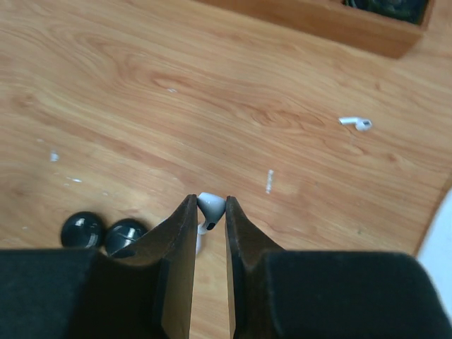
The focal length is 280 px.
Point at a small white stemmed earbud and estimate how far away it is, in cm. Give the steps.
Position in the image: (361, 123)
Edge pixels: (339, 120), (371, 126)
Apparent span = √((371 - 339)² + (126 - 120)²) = 33 px
Physical span ≈ 3.4 cm
Depth = focal length × physical span / apparent span = 280 × 3.4 / 33 = 28.8 cm
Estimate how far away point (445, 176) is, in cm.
29.1
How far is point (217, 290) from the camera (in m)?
0.286
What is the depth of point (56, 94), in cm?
33.5
